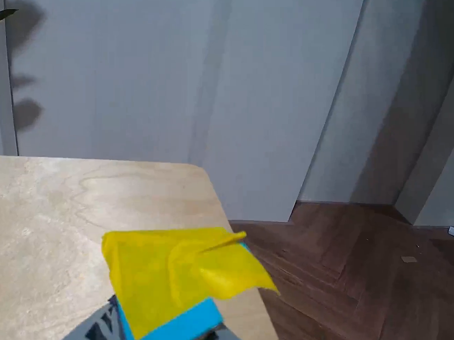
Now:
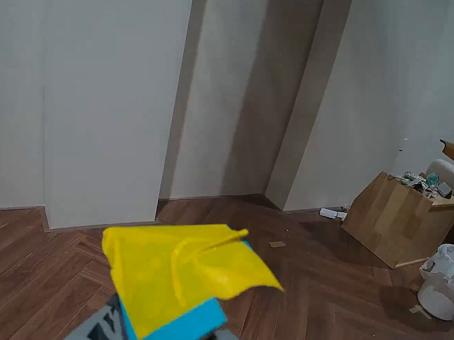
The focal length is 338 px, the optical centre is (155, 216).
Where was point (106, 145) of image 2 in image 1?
[256, 145]
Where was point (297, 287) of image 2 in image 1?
[429, 306]
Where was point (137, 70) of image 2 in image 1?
[299, 75]
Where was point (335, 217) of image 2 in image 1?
out of view
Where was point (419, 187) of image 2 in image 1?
out of view
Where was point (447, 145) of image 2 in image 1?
out of view
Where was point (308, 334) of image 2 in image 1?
out of view
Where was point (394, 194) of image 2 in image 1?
out of view
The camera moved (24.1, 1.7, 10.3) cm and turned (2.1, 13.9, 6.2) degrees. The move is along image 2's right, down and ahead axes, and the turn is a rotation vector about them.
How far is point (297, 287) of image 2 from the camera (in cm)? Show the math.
Same point in image 1: (429, 306)
Lens distortion: too large to triangulate
Depth by eye ≈ 135.1 cm
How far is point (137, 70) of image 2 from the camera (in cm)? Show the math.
Same point in image 1: (299, 75)
Lens distortion: too large to triangulate
Depth by eye ≈ 122.7 cm
